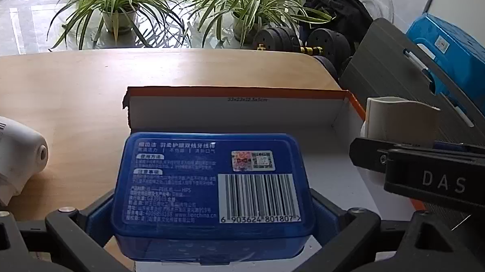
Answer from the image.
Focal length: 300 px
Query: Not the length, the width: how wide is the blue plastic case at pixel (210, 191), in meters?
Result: 0.081 m
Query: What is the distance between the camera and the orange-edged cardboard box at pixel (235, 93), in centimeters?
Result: 26.3 cm
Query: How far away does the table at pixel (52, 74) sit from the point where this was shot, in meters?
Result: 0.312 m
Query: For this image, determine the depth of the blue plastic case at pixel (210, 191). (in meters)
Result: 0.121 m
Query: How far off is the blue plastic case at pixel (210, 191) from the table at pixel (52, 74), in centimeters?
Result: 28.0 cm
